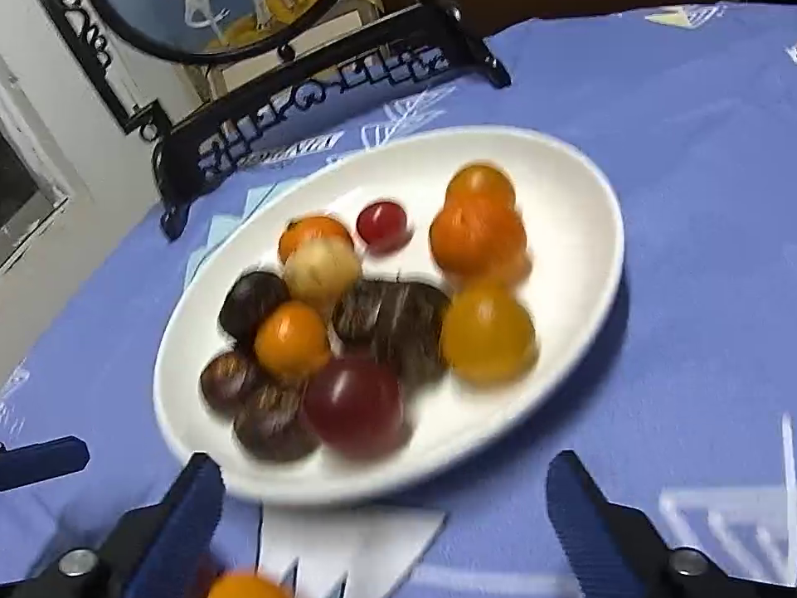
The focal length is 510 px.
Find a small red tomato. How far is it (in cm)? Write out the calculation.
Location: (385, 230)
Edge pixels: (372, 202), (394, 252)
Apparent size = sqrt((394 - 372)^2 + (252 - 202)^2) = 55 px
Real size ≈ 3.2 cm
Depth = focal length * real size / apparent size = 510 * 3.2 / 55 = 29.7 cm
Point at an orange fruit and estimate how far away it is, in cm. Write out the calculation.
Location: (293, 349)
Edge pixels: (262, 365), (322, 319)
Apparent size = sqrt((322 - 262)^2 + (365 - 319)^2) = 76 px
Real size ≈ 3.6 cm
Depth = focal length * real size / apparent size = 510 * 3.6 / 76 = 24.2 cm
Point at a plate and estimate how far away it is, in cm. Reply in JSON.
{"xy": [565, 196], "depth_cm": 24.6}
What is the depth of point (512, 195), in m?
0.253
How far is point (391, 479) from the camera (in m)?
0.161
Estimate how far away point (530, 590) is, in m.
0.147
